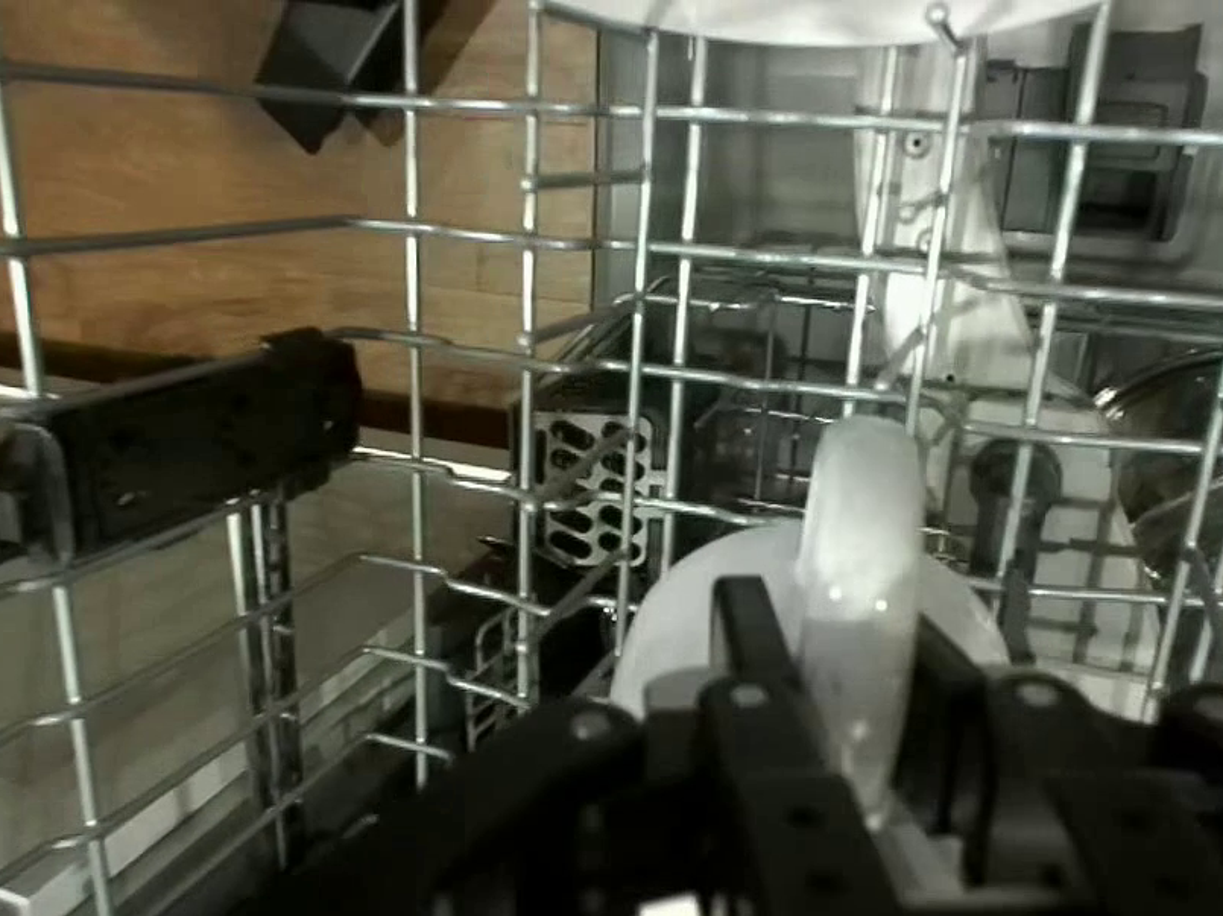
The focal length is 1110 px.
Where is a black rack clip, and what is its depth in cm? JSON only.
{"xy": [120, 461], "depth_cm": 31.6}
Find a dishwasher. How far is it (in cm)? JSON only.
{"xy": [965, 237], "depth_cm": 35.4}
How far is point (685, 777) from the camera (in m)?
0.129
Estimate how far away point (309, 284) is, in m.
1.109
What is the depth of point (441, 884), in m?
0.102
